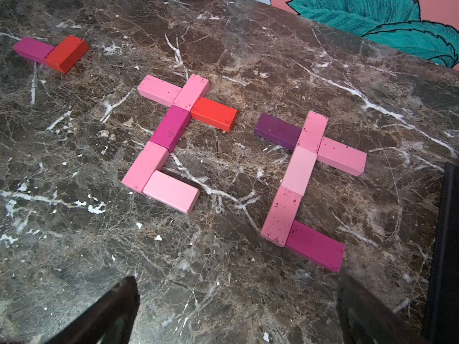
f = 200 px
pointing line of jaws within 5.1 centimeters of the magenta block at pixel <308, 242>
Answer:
No.
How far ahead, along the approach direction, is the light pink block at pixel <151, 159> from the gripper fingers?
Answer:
16.7 centimeters.
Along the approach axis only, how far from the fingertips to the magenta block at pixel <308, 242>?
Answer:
10.2 centimeters.
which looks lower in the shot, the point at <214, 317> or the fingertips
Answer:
The point at <214, 317>.
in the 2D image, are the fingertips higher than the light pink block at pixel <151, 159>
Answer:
No.
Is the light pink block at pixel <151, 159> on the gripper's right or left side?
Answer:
Left.
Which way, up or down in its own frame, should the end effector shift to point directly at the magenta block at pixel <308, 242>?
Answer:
Down.
